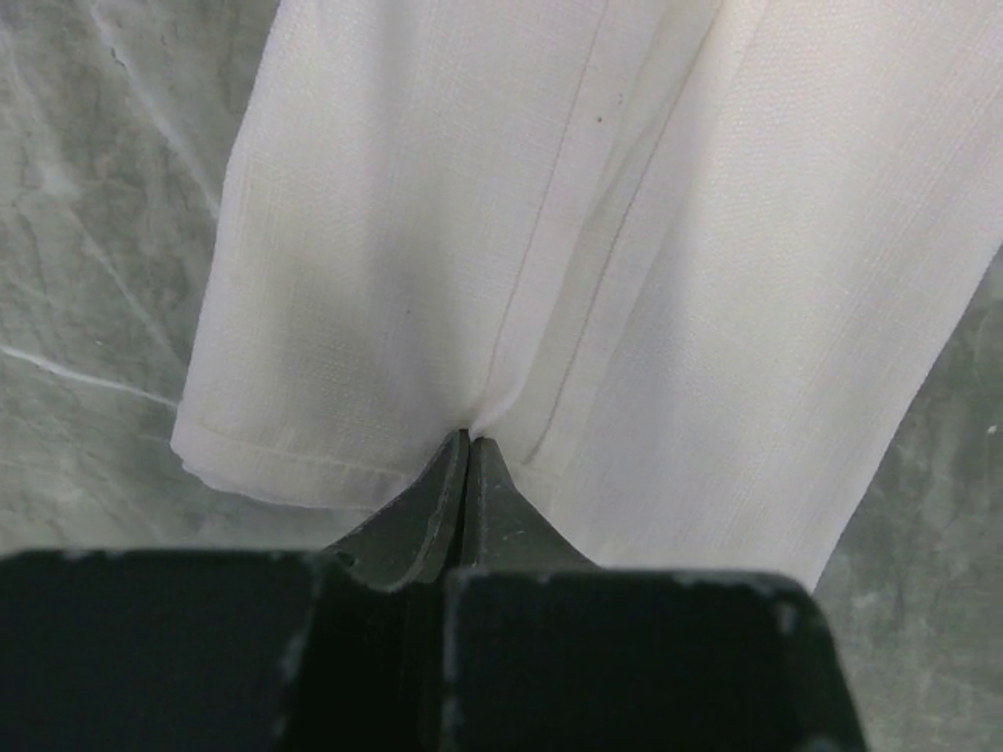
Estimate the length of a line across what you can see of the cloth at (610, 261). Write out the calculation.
Actual size ≈ 18.0 cm
Opposite edges: (219, 221), (967, 299)
Size in the image = sqrt((967 - 219)^2 + (299 - 221)^2) = 752 px
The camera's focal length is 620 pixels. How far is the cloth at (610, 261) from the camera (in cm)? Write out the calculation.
Distance = focal length * actual size / size in the image = 620 * 18.0 / 752 = 14.8 cm
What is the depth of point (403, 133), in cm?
12.6
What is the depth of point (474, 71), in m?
0.12
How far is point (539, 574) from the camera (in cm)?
3.4
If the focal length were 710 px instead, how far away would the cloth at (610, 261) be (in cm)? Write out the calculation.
Distance = focal length * actual size / size in the image = 710 * 18.0 / 752 = 17.0 cm
